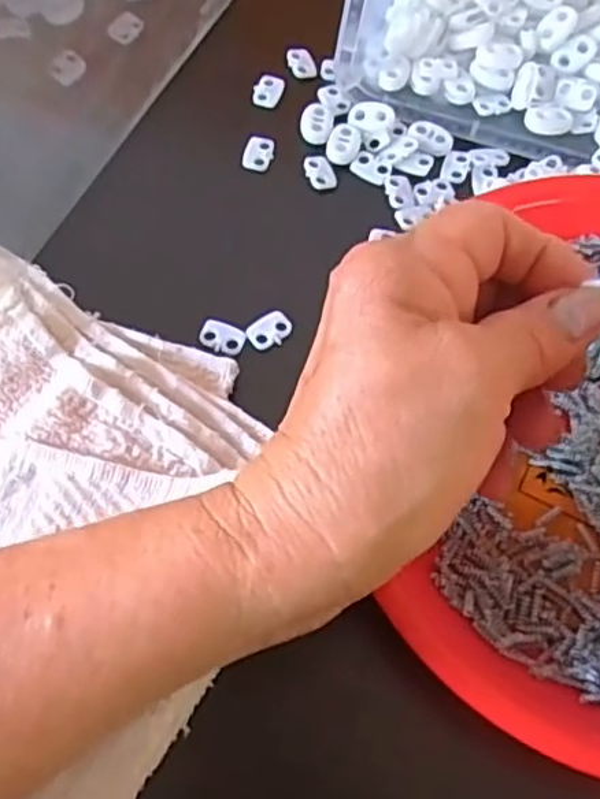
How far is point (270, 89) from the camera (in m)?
0.378
